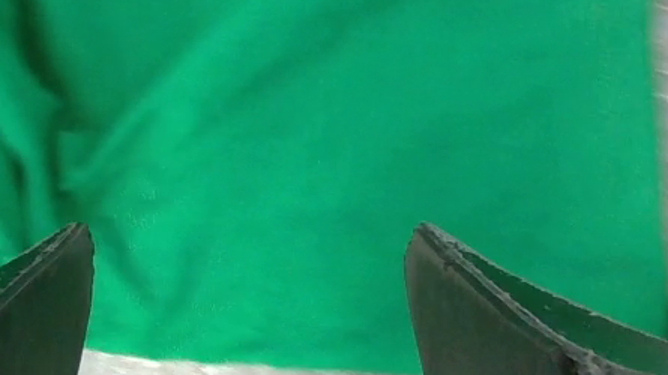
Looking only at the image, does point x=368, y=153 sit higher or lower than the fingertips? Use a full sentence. In the image, point x=368, y=153 appears higher than the fingertips.
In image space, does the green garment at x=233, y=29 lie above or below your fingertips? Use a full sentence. The green garment at x=233, y=29 appears above the fingertips in the shot.
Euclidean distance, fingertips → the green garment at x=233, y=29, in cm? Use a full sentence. From the end effector fingertips to the green garment at x=233, y=29 it is 12.2 cm.
